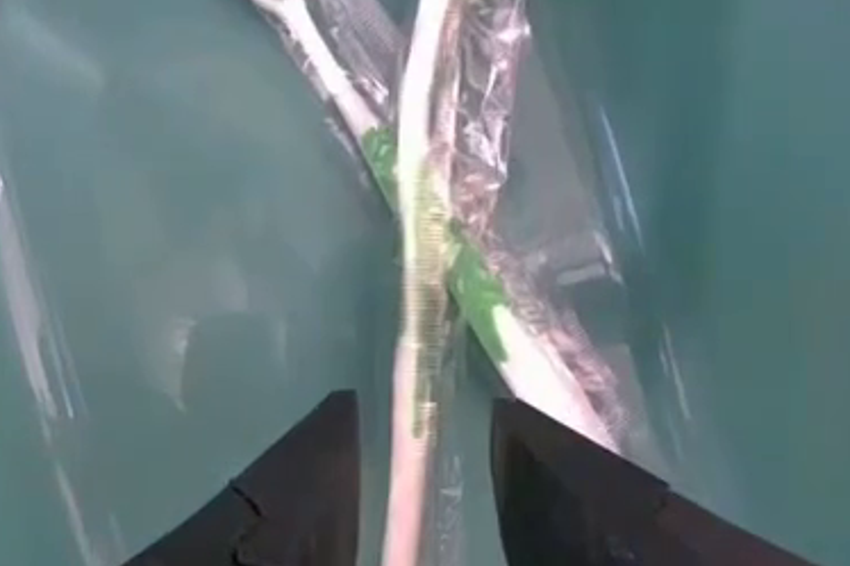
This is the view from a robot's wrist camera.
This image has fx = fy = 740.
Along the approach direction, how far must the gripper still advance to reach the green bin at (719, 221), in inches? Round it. 2 inches.
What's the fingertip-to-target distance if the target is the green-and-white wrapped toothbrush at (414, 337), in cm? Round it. 6 centimetres.
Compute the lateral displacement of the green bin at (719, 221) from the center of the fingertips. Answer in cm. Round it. 6 centimetres to the right.
